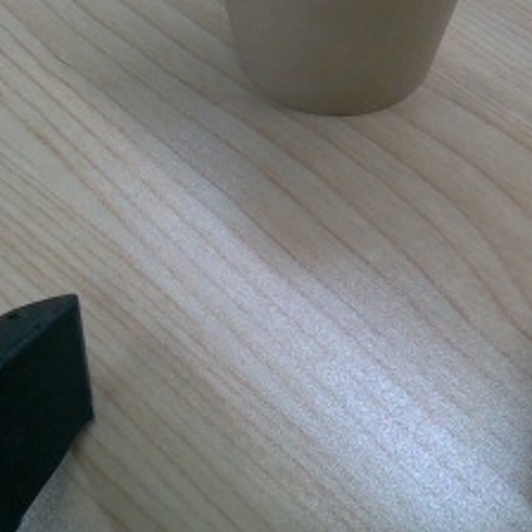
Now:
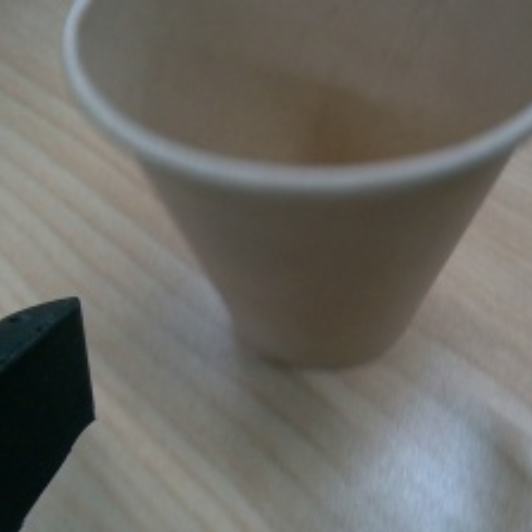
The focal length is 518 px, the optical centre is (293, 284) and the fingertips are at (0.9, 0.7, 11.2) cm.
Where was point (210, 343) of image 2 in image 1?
[217, 85]
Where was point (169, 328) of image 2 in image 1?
[173, 74]
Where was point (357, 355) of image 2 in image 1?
[366, 105]
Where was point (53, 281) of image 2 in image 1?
[56, 30]
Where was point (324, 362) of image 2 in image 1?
[332, 110]
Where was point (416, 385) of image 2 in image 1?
[426, 133]
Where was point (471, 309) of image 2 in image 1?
[484, 76]
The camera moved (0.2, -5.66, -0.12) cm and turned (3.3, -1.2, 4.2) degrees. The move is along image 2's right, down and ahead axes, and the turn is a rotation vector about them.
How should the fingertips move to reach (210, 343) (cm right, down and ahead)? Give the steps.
Same point in image 1: (217, 85)
Lens distortion: small
With the camera's turn undone = (217, 85) rotated by (-3.3, 1.2, -4.2) degrees = (216, 125)
Shift in y = 125 - 343 = -218 px
Pixels from centre = 125 - 284 = -159 px
Depth = (focal length * move down - pixels from centre * move ahead) / shift = (518 * (-5.66) - (-159) * (-0.12)) / (-218) = (-2931.88 - 19.08) / (-218) = -2950.96 / (-218) = 13.5 cm
Right of the camera = (x - centre x) * depth / focal length = (210 - 293) * 13.5 / 518 = -2.2 cm
Down from the camera = (y - centre y) * depth / focal length = (343 - 284) * 13.5 / 518 = 1.5 cm
From the fingertips = (right, down, depth) - fingertips = (-2.2, 1.5, 13.5) - (0.9, 0.7, 11.2) = (-3.1, 0.8, 2.3) cm
If I closed now, would that point be between the fingertips? no
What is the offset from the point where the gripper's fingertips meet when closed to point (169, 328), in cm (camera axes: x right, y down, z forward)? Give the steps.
Same point in image 1: (173, 74)
Lens distortion: small
With the camera's turn undone = (173, 74) rotated by (-3.3, 1.2, -4.2) degrees = (173, 118)
Shift in y = 118 - 328 = -210 px
Pixels from centre = 118 - 284 = -166 px
Depth = (focal length * move down - pixels from centre * move ahead) / shift = (518 * (-5.66) - (-166) * (-0.12)) / (-210) = (-2931.88 - 19.92) / (-210) = -2951.8 / (-210) = 14.1 cm
Right of the camera = (x - centre x) * depth / focal length = (169 - 293) * 14.1 / 518 = -3.4 cm
Down from the camera = (y - centre y) * depth / focal length = (328 - 284) * 14.1 / 518 = 1.2 cm
From the fingertips = (right, down, depth) - fingertips = (-3.4, 1.2, 14.1) - (0.9, 0.7, 11.2) = (-4.3, 0.5, 2.9) cm
If I closed now, would that point be between the fingertips? no
